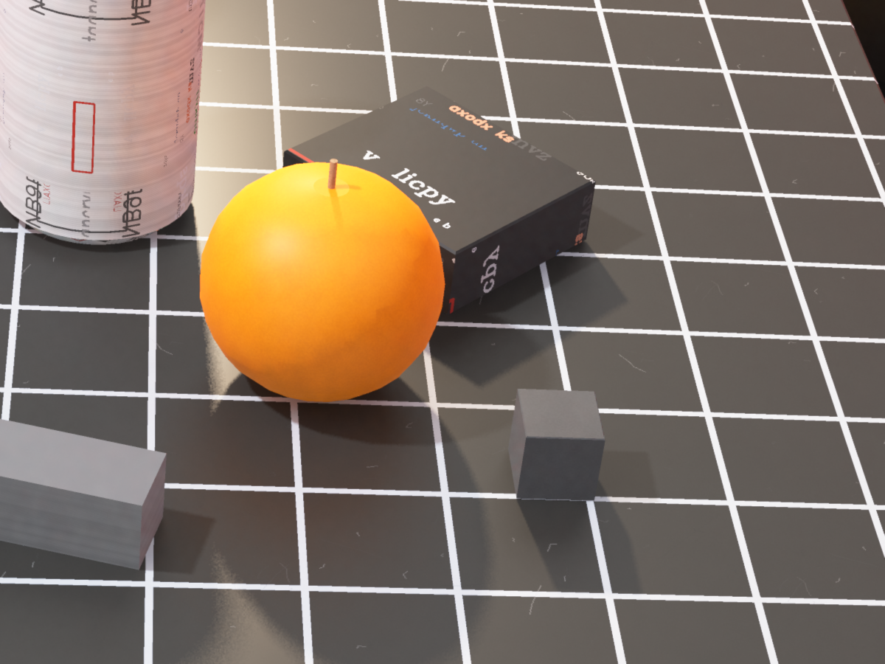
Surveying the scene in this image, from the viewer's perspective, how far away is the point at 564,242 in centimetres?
97.2

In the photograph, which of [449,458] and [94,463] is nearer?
[94,463]

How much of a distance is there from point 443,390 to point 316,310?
79 millimetres

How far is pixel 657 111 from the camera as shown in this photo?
106.9 centimetres

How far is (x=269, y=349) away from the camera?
0.847m

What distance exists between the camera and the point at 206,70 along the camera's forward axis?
105.7 cm

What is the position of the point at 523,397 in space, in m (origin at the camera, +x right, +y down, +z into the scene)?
(0.027, 0.021, 0.856)

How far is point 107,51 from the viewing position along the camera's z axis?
0.894 meters

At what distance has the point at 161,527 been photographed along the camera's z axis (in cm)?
82.3

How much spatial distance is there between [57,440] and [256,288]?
8.2 cm

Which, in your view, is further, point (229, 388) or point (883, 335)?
point (883, 335)

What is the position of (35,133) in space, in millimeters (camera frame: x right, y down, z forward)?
(-144, -70, 919)

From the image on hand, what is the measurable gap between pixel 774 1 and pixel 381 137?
261 millimetres

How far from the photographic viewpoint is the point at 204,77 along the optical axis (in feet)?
3.452

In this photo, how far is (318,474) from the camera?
854 mm

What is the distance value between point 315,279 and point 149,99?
0.118 meters

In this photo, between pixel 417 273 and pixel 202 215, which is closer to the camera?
pixel 417 273

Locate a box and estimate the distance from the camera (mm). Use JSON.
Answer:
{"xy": [465, 187], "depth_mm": 954}
